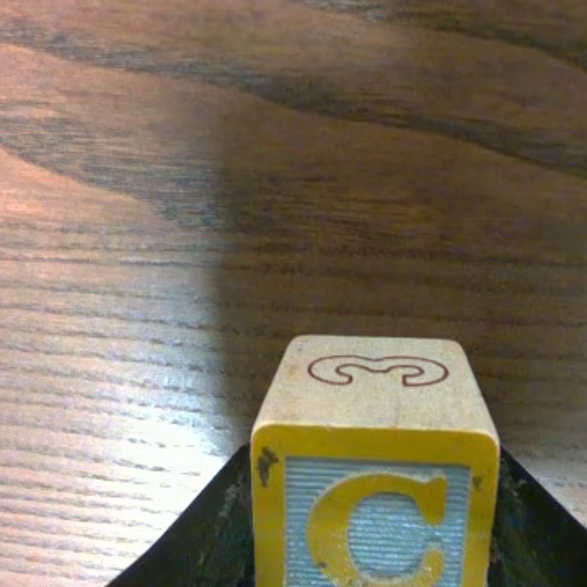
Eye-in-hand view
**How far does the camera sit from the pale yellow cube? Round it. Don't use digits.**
Seven centimetres.

